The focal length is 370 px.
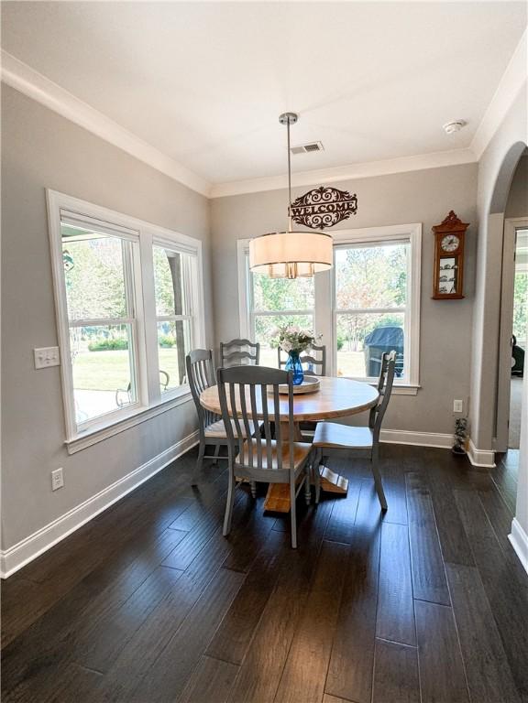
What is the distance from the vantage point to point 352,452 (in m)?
3.56

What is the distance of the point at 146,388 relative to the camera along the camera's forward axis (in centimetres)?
313

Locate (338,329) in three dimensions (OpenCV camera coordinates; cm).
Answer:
(79, -24, 393)

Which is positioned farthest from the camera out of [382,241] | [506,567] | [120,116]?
[382,241]

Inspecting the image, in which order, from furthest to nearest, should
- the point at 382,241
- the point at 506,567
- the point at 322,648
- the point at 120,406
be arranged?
the point at 382,241
the point at 120,406
the point at 506,567
the point at 322,648

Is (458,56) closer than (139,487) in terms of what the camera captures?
Yes

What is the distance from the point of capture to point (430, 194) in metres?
3.43

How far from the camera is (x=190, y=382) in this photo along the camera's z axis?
2.96 metres

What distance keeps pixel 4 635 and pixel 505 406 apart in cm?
382

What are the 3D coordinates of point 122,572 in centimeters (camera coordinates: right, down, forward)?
(-76, 119, 200)

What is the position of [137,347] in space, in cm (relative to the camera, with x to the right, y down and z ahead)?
(-106, -3, 309)

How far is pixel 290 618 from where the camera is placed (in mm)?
1681

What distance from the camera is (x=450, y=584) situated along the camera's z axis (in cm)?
186

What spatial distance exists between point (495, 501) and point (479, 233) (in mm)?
2175

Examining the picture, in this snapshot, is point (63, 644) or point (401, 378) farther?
point (401, 378)

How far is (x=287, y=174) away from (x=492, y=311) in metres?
2.30

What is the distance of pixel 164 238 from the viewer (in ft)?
10.9

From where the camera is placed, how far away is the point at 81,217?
96.4 inches

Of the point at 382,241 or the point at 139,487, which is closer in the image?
the point at 139,487

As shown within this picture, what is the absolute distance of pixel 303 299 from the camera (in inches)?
157

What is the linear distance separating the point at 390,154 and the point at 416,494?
288 cm

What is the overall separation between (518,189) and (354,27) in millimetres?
2280

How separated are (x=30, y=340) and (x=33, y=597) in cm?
132
